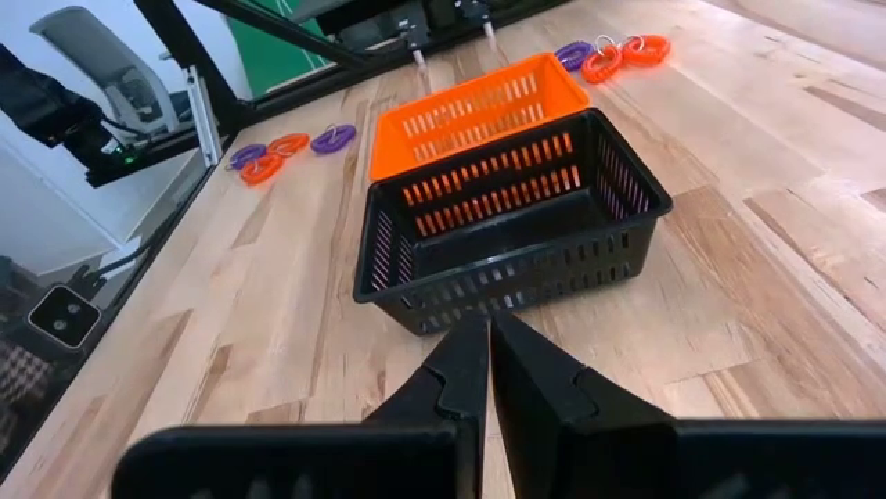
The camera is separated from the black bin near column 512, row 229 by 30.1cm.
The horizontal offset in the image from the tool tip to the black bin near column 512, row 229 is 3.3cm right.
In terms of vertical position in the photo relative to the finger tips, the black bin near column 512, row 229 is further up.
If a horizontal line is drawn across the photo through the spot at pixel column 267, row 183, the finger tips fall below it.
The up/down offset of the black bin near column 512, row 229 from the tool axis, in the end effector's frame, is 3.6cm down.
